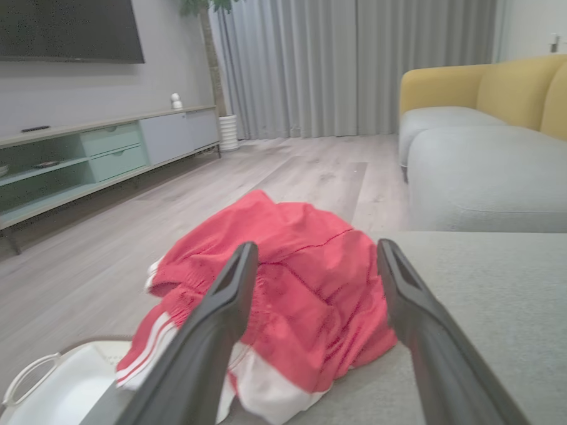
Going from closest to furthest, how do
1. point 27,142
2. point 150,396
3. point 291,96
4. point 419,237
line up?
point 150,396, point 419,237, point 27,142, point 291,96

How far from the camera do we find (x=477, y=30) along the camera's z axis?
2.993 m

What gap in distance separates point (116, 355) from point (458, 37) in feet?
12.854

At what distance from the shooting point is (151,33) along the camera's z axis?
277.8cm

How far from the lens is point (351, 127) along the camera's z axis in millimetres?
3735

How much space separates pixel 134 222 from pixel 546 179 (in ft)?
5.869

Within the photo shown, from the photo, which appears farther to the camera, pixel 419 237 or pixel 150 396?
pixel 419 237

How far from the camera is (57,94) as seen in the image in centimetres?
204.5

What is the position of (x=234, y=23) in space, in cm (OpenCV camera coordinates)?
(-57.4, -223.0, 370.9)

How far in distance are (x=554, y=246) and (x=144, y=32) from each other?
319.5cm

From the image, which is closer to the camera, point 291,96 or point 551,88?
point 551,88

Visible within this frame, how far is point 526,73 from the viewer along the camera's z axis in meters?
1.475

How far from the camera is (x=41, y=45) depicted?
184.2 centimetres

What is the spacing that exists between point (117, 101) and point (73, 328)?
205.6 cm

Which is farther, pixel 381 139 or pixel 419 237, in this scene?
pixel 381 139

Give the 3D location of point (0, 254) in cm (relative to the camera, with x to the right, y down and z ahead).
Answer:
(-134.5, 19.9, 152.9)

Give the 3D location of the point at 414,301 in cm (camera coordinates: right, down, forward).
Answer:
(3.2, 2.2, 7.1)

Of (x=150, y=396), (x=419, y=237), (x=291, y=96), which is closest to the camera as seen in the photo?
(x=150, y=396)

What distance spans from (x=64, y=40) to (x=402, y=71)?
9.990ft

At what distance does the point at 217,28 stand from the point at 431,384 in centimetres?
437.6

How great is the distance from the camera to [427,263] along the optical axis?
0.374m

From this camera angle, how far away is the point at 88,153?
6.013 ft

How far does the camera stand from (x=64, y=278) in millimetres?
1235
